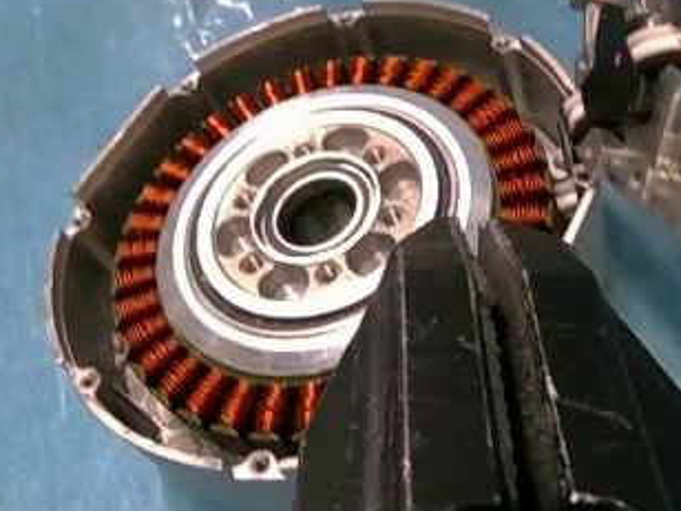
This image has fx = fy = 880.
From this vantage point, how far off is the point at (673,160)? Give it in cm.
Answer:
11.1 centimeters or so.
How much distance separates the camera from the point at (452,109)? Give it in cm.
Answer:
Close to 15.8 centimeters.
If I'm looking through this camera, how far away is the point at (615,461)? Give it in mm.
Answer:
About 61 millimeters.
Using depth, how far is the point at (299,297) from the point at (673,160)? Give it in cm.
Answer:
It comes to 6.3 centimeters.
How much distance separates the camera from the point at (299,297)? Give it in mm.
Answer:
145 millimeters from the camera.
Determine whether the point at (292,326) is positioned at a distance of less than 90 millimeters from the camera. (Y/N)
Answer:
N
